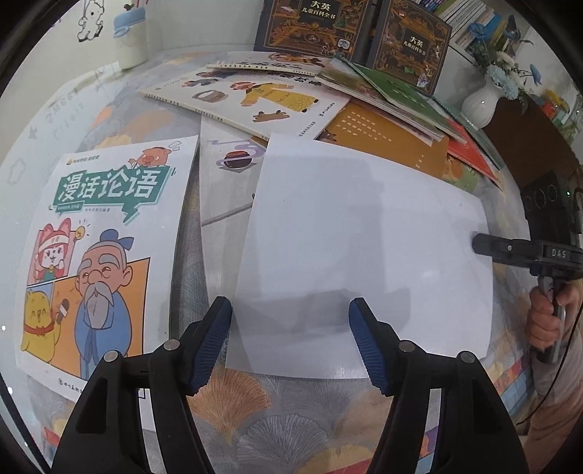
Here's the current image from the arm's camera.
distant one of the surface at [237, 290], the surface at [144, 140]: the surface at [144, 140]
far object the surface at [194, 82] vs the surface at [435, 392]: the surface at [194, 82]
camera range to the surface at [310, 78]: 23.8 cm
closer to viewer the surface at [374, 283] vs the surface at [331, 141]: the surface at [374, 283]
d(the surface at [310, 78], the surface at [374, 283]): 26.5 cm
